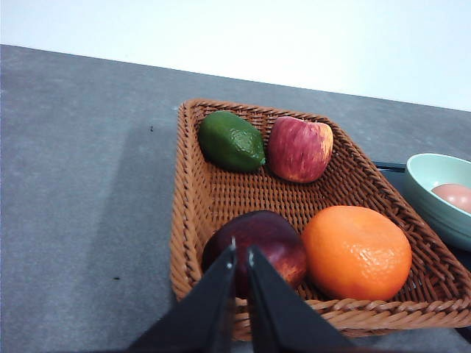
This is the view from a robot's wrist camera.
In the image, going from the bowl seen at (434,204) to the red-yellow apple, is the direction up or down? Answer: Up
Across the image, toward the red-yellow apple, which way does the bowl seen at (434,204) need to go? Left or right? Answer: Left
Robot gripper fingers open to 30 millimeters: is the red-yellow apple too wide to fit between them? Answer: Yes
